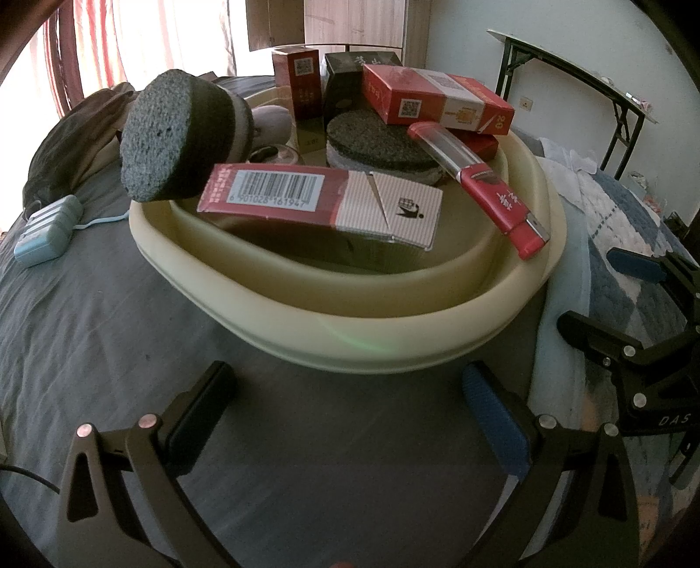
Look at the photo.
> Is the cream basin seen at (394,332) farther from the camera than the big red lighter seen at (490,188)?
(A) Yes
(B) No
(B)
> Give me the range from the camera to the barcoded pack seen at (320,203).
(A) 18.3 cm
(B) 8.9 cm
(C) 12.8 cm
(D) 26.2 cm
(B)
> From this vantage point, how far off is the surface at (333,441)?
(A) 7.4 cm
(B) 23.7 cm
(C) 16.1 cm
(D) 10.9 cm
(D)
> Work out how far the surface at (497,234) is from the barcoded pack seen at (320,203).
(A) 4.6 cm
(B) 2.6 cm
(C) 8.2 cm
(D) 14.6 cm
(C)
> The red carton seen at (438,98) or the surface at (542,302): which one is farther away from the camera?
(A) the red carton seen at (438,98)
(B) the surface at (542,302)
(B)
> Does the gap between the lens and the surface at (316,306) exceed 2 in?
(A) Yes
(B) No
(A)
